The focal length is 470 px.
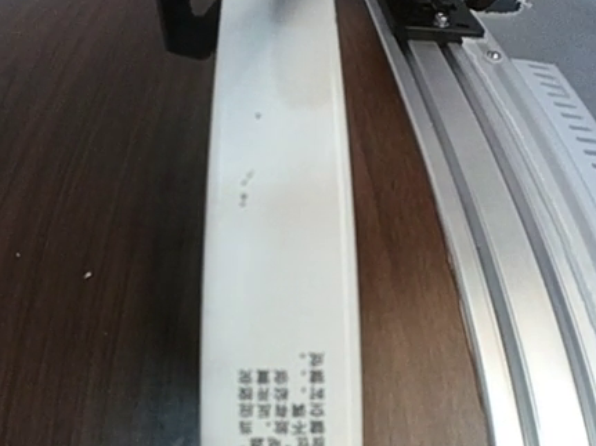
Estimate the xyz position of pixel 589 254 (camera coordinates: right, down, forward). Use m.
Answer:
(0.138, 0.012, 0.191)

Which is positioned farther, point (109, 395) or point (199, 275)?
point (199, 275)

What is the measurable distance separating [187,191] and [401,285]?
0.348ft

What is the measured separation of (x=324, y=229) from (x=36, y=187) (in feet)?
0.636

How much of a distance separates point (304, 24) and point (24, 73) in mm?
286

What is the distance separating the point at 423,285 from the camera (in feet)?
0.598

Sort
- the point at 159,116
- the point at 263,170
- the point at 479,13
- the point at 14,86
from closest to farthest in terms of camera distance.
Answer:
the point at 263,170
the point at 159,116
the point at 14,86
the point at 479,13

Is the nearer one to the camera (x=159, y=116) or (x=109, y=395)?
(x=109, y=395)

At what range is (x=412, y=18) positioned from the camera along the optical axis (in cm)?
31.0

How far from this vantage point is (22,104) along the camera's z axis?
0.268 metres

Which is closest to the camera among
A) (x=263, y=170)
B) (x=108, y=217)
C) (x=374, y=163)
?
(x=263, y=170)

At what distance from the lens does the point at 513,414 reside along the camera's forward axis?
0.147 metres

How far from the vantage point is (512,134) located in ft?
0.799

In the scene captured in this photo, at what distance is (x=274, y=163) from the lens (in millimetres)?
92

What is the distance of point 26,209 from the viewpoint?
0.683ft

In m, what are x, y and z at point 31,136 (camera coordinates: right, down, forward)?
(-0.159, -0.055, 0.246)

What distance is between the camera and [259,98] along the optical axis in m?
0.097

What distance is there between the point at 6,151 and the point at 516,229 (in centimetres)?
28.0

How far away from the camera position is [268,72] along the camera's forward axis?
0.100 meters

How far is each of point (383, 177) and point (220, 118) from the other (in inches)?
5.40

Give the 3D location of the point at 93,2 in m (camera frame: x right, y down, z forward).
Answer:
(-0.186, -0.209, 0.372)

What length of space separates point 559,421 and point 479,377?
0.037 meters

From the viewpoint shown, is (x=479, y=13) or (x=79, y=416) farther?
(x=479, y=13)
